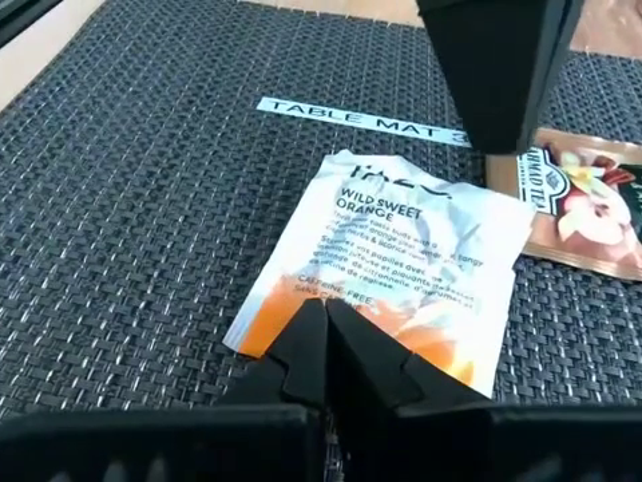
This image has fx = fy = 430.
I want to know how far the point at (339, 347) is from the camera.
3 in
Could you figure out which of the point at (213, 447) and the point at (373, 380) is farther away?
the point at (373, 380)
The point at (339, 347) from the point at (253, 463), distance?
2 in
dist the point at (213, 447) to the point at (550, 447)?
1 in
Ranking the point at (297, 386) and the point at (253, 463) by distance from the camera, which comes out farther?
the point at (297, 386)
